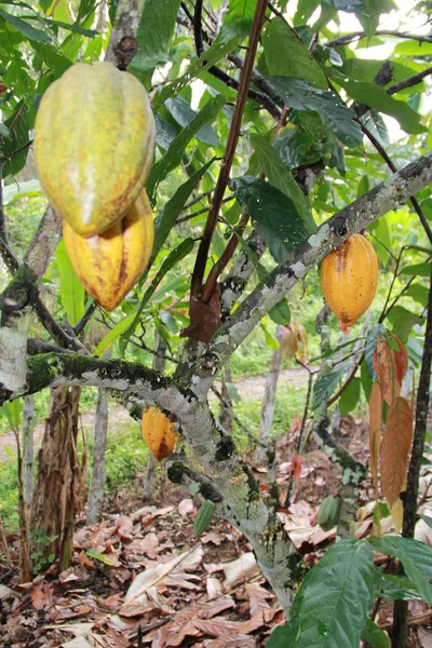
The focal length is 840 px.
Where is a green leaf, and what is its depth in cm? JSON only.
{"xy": [154, 284], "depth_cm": 131.1}
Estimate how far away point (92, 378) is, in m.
1.19
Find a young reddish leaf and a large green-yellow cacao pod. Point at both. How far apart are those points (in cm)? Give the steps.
Young reddish leaf: pixel (375, 431), depth ≈ 156.7 cm
Large green-yellow cacao pod: pixel (93, 145), depth ≈ 86.6 cm
Offset across the image ≈ 57.2 cm
Depth offset = 156.7 - 86.6 = 70.1 cm
Straight-line distance = √(offset across the image² + depth offset²) = √(57.2² + 70.1²) = 90.5 cm
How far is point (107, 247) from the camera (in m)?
0.93
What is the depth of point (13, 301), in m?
0.99
